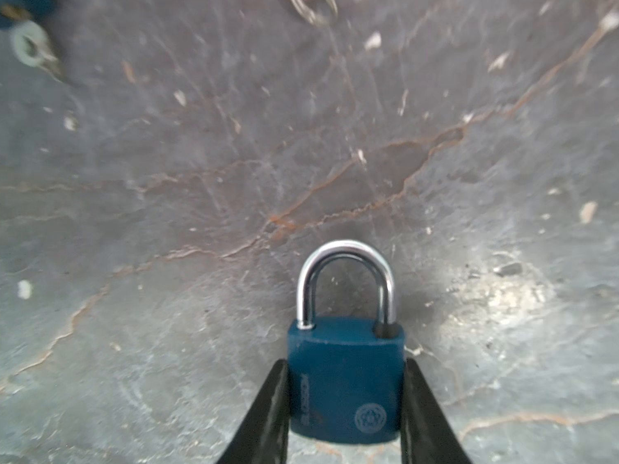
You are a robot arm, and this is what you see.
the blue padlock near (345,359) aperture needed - 37 mm
